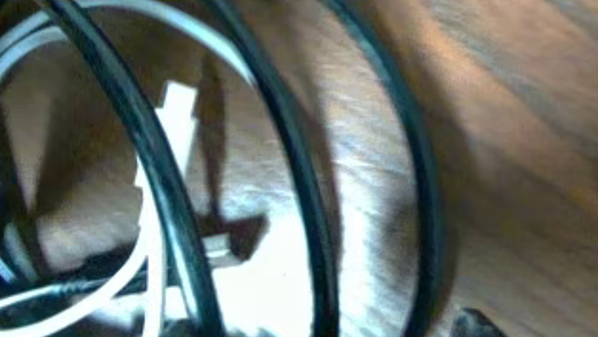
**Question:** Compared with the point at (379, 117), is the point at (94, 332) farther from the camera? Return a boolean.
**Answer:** True

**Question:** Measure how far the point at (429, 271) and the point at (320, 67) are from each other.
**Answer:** Just about 5.0cm.

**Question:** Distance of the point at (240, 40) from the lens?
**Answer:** 13.6cm.

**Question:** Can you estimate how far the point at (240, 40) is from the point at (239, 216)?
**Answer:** About 4.0cm.

